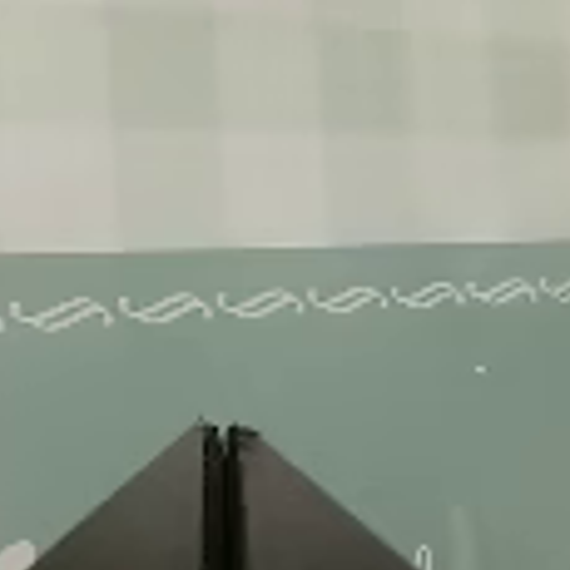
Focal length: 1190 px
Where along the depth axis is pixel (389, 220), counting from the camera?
41.8 cm
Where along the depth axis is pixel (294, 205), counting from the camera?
39.9 cm
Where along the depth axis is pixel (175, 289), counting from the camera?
37.4 cm
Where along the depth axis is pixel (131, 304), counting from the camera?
36.6 cm
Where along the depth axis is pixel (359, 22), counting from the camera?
41.8 cm
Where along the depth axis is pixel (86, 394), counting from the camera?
35.6 cm
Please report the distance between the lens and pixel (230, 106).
38.9 cm
